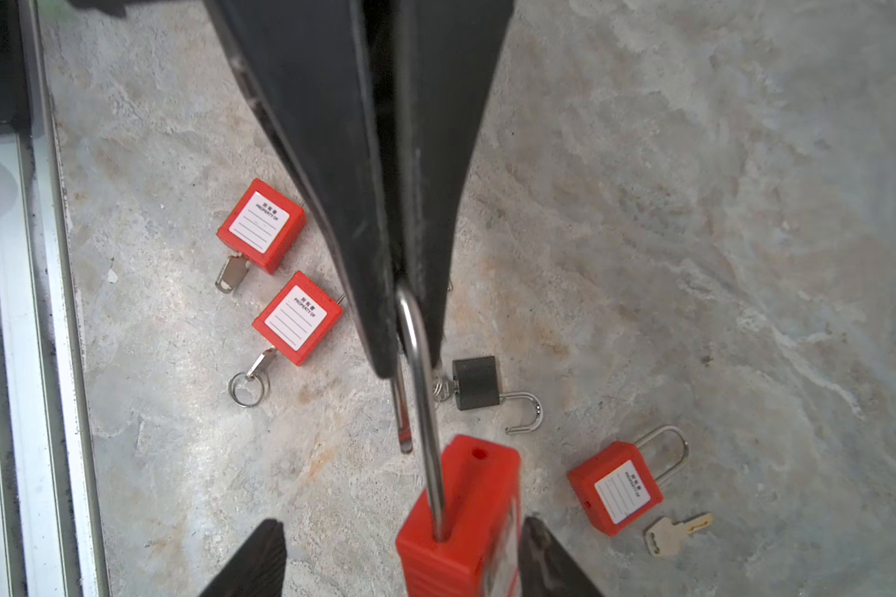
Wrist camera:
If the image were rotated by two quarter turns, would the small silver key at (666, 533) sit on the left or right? Left.
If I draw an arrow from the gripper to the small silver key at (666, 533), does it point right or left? Right.
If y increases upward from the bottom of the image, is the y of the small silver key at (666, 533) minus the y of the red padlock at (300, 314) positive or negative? Negative.
